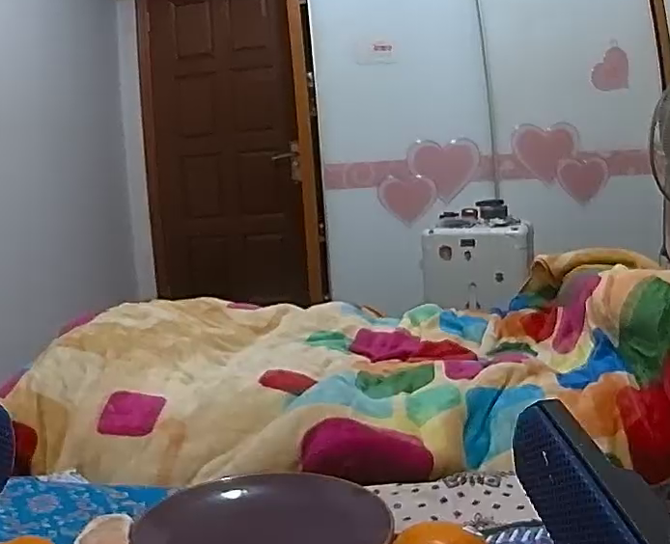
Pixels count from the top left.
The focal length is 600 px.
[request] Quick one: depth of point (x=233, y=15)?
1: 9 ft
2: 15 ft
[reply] 1: 9 ft
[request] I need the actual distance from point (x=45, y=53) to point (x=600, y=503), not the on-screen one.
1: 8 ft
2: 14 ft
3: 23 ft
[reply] 1: 8 ft
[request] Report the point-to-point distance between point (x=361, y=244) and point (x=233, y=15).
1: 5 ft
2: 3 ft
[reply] 1: 5 ft
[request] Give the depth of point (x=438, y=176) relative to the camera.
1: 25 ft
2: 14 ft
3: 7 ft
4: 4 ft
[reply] 3: 7 ft
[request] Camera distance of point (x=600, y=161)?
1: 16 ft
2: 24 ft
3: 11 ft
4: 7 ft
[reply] 4: 7 ft
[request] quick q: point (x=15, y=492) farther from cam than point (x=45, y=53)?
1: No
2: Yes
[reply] 1: No
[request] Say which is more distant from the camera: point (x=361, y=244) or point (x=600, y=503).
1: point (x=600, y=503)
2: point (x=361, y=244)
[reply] 2: point (x=361, y=244)
